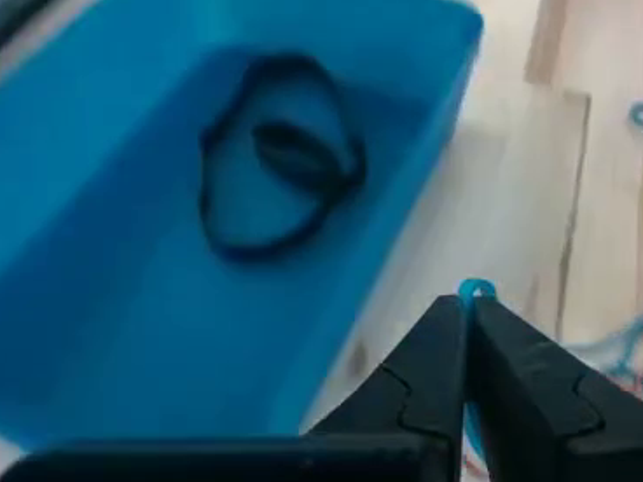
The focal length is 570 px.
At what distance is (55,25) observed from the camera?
400 mm

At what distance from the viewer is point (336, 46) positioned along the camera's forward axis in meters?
0.34

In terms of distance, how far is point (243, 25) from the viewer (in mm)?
362

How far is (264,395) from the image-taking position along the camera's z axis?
248 millimetres

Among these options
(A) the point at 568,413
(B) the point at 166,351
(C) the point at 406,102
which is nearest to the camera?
(A) the point at 568,413

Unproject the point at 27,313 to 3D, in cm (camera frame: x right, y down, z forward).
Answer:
(-13.2, 3.3, 28.4)

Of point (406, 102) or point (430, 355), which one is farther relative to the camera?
point (406, 102)

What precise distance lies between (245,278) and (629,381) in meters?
0.18

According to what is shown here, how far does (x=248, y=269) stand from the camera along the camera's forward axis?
283 millimetres

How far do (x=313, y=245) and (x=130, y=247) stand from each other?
90 mm

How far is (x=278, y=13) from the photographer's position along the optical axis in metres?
0.34

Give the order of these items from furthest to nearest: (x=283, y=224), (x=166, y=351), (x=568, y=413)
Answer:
(x=283, y=224), (x=166, y=351), (x=568, y=413)

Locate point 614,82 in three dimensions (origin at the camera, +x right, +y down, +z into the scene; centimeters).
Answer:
(18.1, -9.8, 32.4)

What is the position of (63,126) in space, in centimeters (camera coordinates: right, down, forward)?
(-12.7, -5.8, 30.5)

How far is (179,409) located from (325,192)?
0.12 m

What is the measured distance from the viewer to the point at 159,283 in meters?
0.28

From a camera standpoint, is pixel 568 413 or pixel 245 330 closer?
pixel 568 413

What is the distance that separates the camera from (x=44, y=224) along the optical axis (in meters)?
0.31

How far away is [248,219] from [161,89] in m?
0.11

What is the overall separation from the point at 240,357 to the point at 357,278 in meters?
0.07

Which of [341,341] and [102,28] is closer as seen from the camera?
[341,341]

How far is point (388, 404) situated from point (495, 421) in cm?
2.6

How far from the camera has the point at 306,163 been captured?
11.86 inches
